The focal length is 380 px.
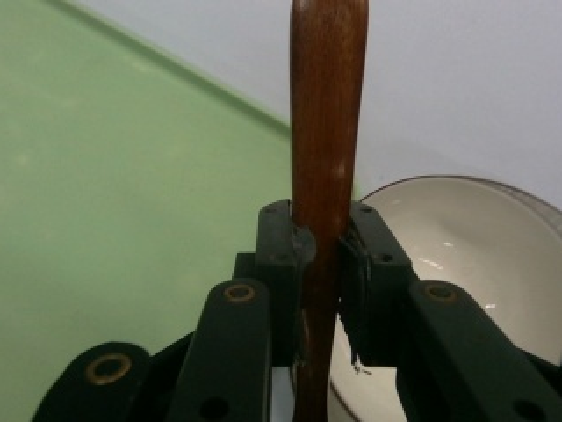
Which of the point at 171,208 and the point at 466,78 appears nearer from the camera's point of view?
the point at 171,208

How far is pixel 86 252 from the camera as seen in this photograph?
0.23m

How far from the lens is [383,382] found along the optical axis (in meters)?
0.21

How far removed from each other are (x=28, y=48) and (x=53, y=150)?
0.287 ft

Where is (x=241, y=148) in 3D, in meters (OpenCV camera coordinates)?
(-0.026, -0.041, 0.249)

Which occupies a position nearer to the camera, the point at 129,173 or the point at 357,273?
the point at 357,273

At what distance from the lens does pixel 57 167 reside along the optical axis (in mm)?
249

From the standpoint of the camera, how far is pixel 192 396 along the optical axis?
0.154ft

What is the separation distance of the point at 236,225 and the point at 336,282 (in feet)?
0.50

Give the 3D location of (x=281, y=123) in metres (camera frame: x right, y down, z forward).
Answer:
(0.001, -0.056, 0.246)

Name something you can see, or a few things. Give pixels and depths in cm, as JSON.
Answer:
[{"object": "wooden utensil handle", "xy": [325, 132], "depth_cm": 7.5}, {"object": "glossy cream bowl", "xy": [471, 255], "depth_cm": 20.5}]

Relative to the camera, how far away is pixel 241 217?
0.776 feet

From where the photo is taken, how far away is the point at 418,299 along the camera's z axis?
0.07 metres

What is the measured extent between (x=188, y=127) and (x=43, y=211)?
0.348 ft

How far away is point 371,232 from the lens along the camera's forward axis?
0.09m

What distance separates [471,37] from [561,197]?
12.8 cm

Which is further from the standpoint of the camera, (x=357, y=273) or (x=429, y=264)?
(x=429, y=264)

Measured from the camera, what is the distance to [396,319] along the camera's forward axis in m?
0.07
